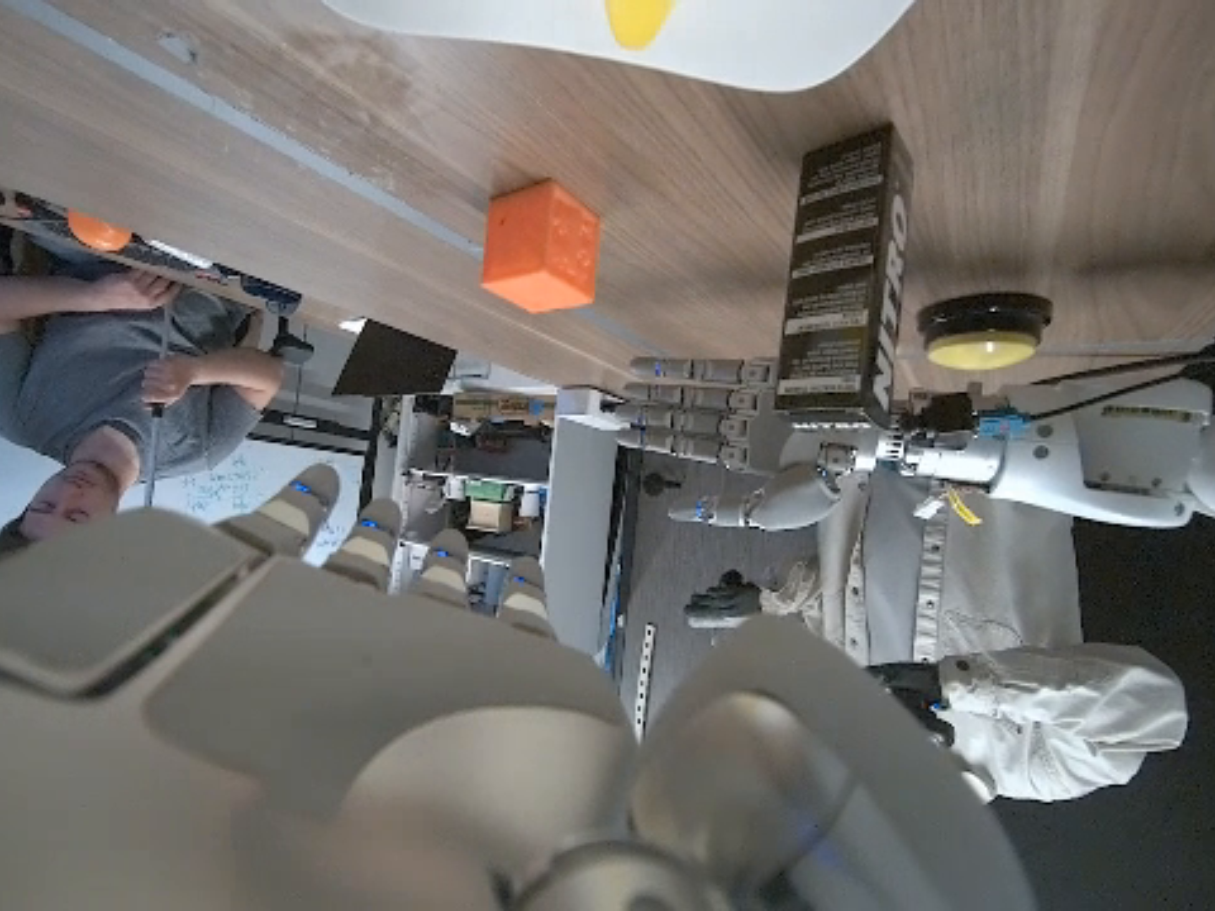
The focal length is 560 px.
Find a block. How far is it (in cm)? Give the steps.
Location: (540, 246)
Endpoints: (484, 242), (598, 251)
Span in the image = √((598 - 484)² + (251 - 242)²) = 114 px
Physical span ≈ 7.4 cm
Distance = focal length · physical span / span in the image = 560 · 7.4 / 114 = 36.4 cm
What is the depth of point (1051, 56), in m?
0.218
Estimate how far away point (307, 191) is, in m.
0.384
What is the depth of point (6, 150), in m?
0.373
